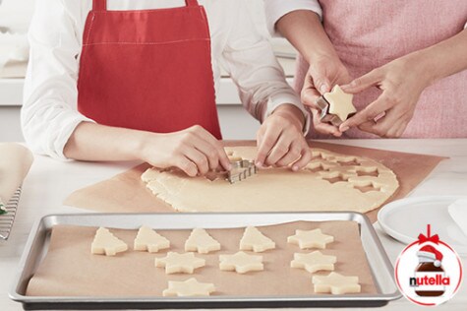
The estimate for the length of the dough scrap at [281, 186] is 0.36 m.
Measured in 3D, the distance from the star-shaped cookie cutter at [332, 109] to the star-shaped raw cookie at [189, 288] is 0.55 m.
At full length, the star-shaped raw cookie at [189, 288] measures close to 0.06 m.
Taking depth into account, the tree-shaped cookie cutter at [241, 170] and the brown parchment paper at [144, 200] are 0.18 m apart.
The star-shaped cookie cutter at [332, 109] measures 0.06 m across.
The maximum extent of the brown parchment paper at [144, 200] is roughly 0.55 m.
